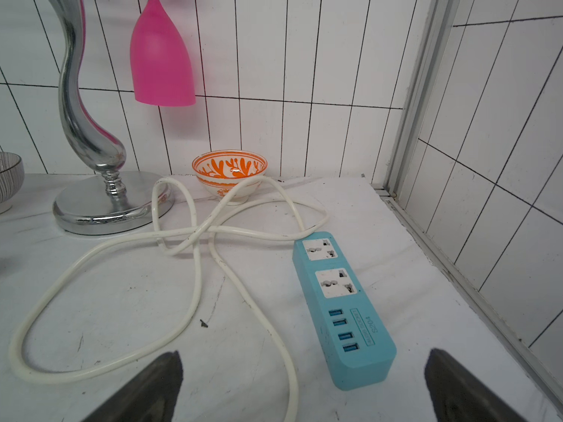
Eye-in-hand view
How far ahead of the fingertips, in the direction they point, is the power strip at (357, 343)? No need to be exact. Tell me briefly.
About 8 cm along the axis.
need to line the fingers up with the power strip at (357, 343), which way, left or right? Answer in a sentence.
It's right for the power strip at (357, 343).
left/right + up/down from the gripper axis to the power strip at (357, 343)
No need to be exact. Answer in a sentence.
It's 4 cm right and 8 cm down in the gripper's frame.
